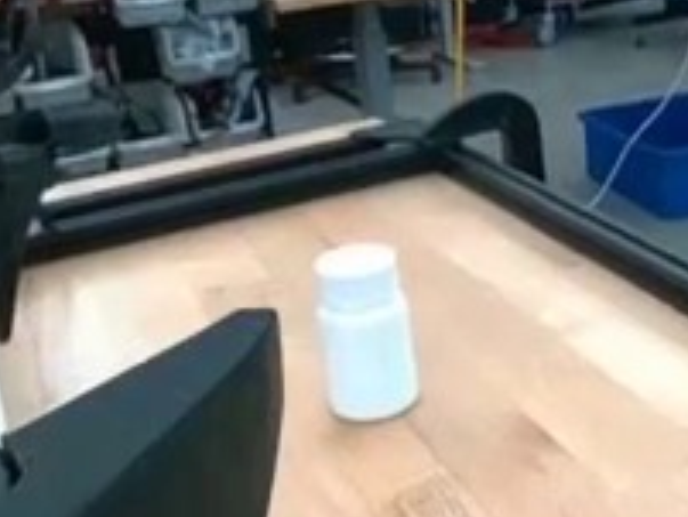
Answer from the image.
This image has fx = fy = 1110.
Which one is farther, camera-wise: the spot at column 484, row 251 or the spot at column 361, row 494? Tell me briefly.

The spot at column 484, row 251 is the more distant one.

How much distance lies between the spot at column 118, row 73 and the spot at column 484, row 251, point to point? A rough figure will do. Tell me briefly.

Estimated: 1.9 meters.

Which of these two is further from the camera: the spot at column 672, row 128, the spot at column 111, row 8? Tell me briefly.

Probably the spot at column 672, row 128.

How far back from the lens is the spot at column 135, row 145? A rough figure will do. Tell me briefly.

Roughly 2.3 meters from the viewpoint.

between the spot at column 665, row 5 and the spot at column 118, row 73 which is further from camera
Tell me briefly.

That would be the spot at column 665, row 5.

